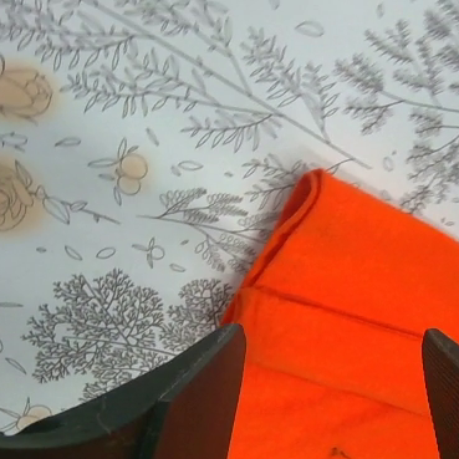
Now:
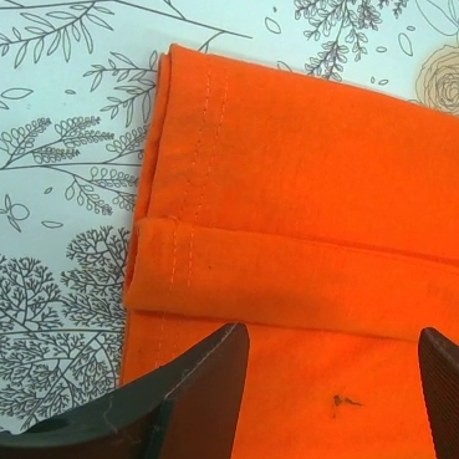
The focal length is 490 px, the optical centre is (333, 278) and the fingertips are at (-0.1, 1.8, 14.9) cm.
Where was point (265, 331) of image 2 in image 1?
[302, 385]
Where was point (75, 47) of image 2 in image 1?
[244, 144]
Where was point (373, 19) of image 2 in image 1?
[458, 177]
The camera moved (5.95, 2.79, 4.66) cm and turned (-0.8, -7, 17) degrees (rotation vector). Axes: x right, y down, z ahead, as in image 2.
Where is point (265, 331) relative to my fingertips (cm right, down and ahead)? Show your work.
Match in image 1: (302, 385)
Lens distortion: small
With the camera's turn undone = (302, 385) rotated by (0.8, 7, -17) degrees = (393, 374)
Disparity in x = 393 − 265 = 128 px
Pixels from centre = 393 − 333 = 60 px
Depth = (focal length × move right − pixels from centre × move ahead) / disparity = (490 × 5.95 − 60 × 4.66) / 128 = (2915.5 − 279.6) / 128 = 2635.9 / 128 = 20.6 cm
Right of the camera = (x − centre x) × depth / focal length = (265 − 333) × 20.6 / 490 = -2.9 cm
Down from the camera = (y − centre y) × depth / focal length = (331 − 278) × 20.6 / 490 = 2.2 cm
Offset = (right, down, depth) − fingertips = (-2.9, 2.2, 20.6) − (-0.1, 1.8, 14.9) = (-2.8, 0.4, 5.7) cm
Between the fingers? no
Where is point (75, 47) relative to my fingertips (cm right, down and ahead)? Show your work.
Match in image 1: (244, 144)
Lens distortion: small
With the camera's turn undone = (244, 144) rotated by (0.8, 7, -17) degrees = (268, 162)
Disparity in x = 268 − 75 = 193 px
Pixels from centre = 268 − 333 = -65 px
Depth = (focal length × move right − pixels from centre × move ahead) / disparity = (490 × 5.95 − (-65) × 4.66) / 193 = (2915.5 − (-302.9)) / 193 = 3218.4 / 193 = 16.7 cm
Right of the camera ≈ -8.9 cm
Down from the camera ≈ -8.0 cm
Offset = (right, down, depth) − fingertips = (-8.9, -8.0, 16.7) − (-0.1, 1.8, 14.9) = (-8.8, -9.8, 1.8) cm
Between the fingers? no
